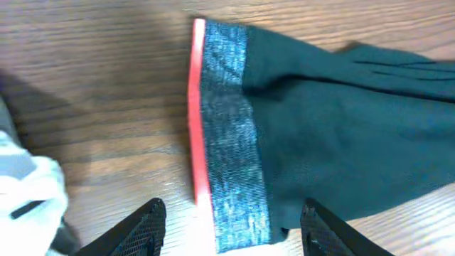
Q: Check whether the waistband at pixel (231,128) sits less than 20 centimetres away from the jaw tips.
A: yes
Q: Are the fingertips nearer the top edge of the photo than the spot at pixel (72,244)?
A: yes
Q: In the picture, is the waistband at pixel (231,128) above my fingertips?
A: yes
